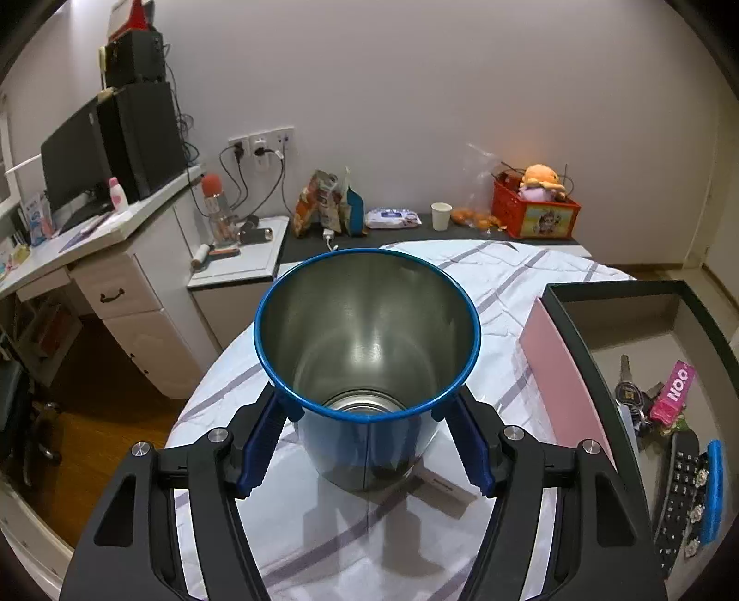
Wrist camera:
**For the spot at pixel x=342, y=88 and the counter @ x=323, y=546, how much farther from the camera is the first (m)? Roughly is fine. Just the number.**
0.66

**Camera-to-spot at pixel x=590, y=438 range (m)? Roughly is fine. Just the number.**
0.11

**Where along the depth axis is the blue cup @ x=369, y=453, counting from the camera (m)? Roughly is fine. Just the number.**
0.08

**what depth is the spot at pixel x=124, y=291 at
Report lengths in m. Roughly is fine. Just the number.**
0.58

**i need the depth for the spot at pixel x=242, y=261
Report lengths in m. Roughly is fine. Just the number.**
0.85

**Work out how far the small white box @ x=445, y=486 is from the camera's viewpoint. Report lengths in m. Roughly is fine. Just the number.**
0.12

**Which has the larger depth value, the spot at pixel x=341, y=473 or the spot at pixel x=344, y=101?**
spot at pixel x=344, y=101

